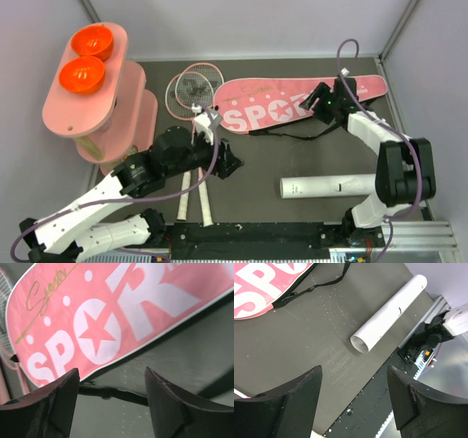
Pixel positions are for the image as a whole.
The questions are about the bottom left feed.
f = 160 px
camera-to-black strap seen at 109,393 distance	27.7 cm.
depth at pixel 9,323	36.4 cm.
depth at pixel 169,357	20.5 cm.
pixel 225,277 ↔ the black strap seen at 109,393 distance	22.4 cm.
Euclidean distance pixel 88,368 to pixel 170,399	20.7 cm.
